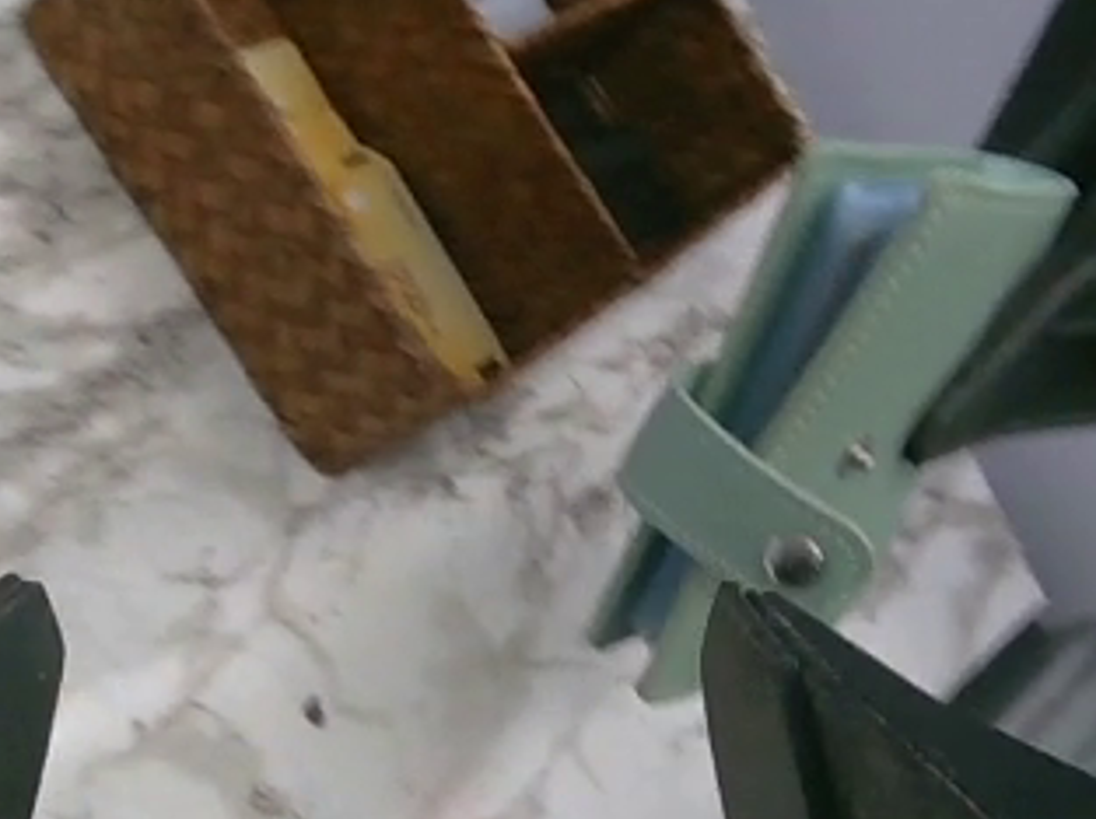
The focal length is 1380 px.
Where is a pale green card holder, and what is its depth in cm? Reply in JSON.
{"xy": [789, 516], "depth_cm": 22.5}
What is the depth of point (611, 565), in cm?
53.7
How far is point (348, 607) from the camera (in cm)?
45.4
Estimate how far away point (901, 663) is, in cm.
63.5
